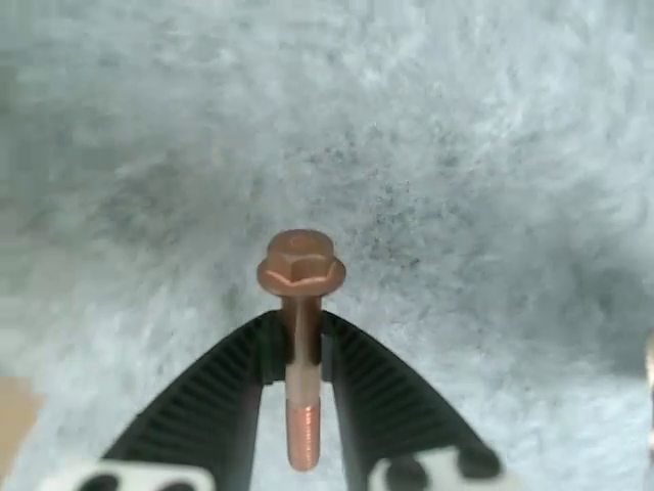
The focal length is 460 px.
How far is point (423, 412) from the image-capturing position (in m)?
0.087

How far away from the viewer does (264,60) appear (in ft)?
0.424

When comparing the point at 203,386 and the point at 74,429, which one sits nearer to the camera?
the point at 203,386

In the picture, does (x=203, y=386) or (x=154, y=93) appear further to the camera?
(x=154, y=93)

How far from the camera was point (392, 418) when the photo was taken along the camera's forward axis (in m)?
0.087

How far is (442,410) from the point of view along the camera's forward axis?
8.6 centimetres

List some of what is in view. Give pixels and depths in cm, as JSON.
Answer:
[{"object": "copper hex-head bolt", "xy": [299, 268], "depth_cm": 10.8}]

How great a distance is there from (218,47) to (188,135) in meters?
0.026

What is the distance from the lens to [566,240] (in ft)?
0.548

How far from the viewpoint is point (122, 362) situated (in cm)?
16.8

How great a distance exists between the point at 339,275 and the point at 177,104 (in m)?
0.069

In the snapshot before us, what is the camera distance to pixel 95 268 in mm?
151

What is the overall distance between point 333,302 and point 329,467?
0.086 metres

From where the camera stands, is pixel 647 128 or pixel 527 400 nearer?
pixel 647 128

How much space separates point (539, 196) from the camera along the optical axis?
0.520 feet

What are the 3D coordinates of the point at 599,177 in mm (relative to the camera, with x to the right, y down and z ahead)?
(93, -23, 158)

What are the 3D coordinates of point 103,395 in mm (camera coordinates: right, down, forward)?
(-83, 56, 174)
